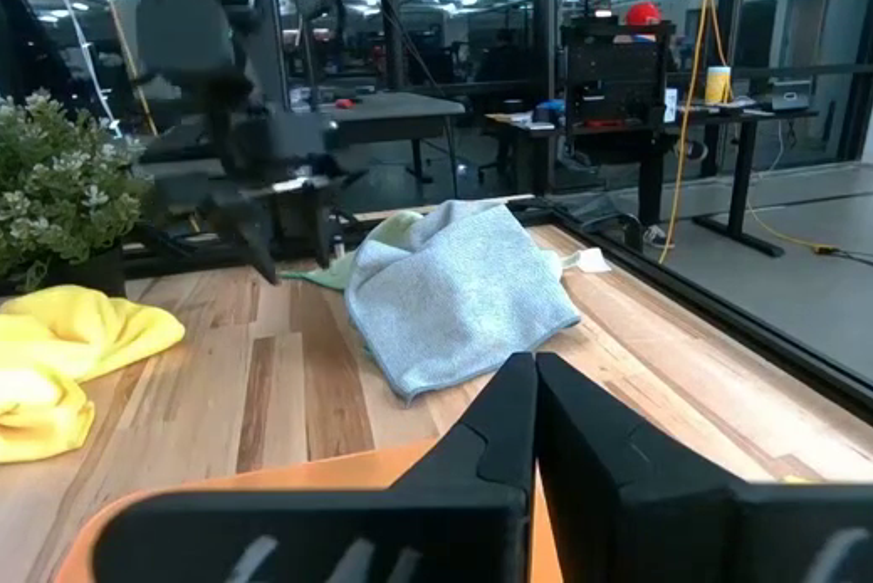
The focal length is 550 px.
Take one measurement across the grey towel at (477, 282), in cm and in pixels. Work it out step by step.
Real size ≈ 18.0 cm
Edges: (361, 333), (542, 254)
Size in pixels = √((542 - 361)² + (333 - 254)²) = 197 px
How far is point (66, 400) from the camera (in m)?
0.400
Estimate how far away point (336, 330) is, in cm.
54.0
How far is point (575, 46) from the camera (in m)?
2.284
